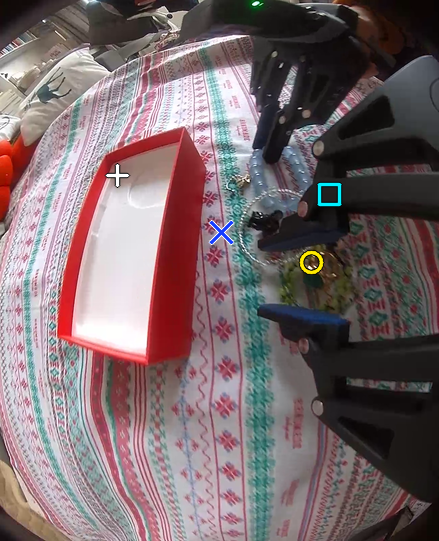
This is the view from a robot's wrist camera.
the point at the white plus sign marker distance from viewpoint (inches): 7
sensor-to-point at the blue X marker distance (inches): 6
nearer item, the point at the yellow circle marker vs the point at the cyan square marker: point at the cyan square marker
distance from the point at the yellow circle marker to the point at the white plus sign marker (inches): 7
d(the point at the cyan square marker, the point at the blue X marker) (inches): 4
